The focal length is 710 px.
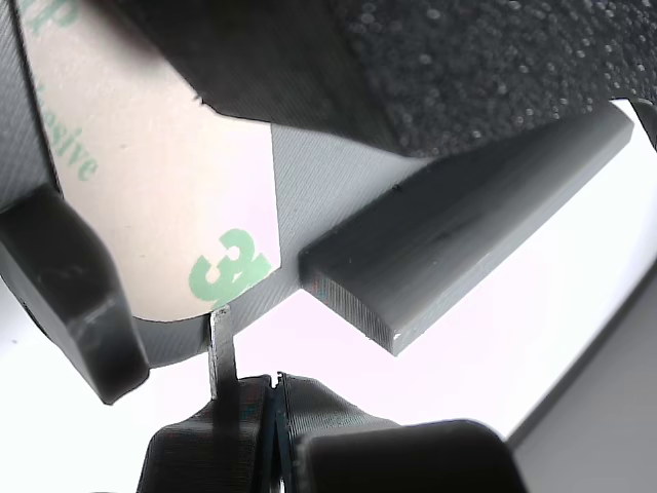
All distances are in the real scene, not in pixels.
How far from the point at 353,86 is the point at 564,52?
18mm

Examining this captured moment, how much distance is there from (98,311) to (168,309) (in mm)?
37

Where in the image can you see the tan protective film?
(165, 196)

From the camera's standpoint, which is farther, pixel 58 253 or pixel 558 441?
pixel 558 441

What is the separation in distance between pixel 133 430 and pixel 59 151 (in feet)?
0.438

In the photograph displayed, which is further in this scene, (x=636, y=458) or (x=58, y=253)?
(x=636, y=458)

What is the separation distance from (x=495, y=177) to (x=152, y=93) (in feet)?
0.248

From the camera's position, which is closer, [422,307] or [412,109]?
[412,109]

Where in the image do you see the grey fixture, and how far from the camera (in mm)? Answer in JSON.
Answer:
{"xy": [329, 196], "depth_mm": 113}

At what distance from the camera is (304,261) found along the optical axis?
0.115 metres

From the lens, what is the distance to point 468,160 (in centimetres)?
13.4

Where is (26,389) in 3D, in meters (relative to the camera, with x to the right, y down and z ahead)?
(-0.073, 0.030, 0.146)

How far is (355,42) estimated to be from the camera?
4.7 centimetres

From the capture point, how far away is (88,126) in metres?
0.070

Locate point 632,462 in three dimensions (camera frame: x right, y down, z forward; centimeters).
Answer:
(31.4, 21.5, 66.7)

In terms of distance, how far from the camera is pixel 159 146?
80 mm

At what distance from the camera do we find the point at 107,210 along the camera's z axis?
0.258ft

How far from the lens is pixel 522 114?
0.198 ft

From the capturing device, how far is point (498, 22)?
4.8cm
